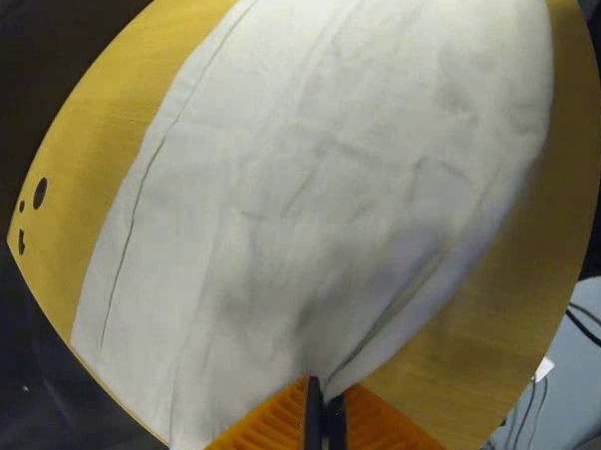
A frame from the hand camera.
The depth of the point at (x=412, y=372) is 0.150 m.
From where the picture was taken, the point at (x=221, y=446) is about 0.080 m away.
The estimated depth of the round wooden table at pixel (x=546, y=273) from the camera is 0.133 m.
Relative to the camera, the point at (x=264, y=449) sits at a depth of 0.079 m.
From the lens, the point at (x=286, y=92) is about 0.225 m away.
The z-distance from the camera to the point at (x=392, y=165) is 0.178 m.
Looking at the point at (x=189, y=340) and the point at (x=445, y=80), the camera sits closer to the point at (x=445, y=80).
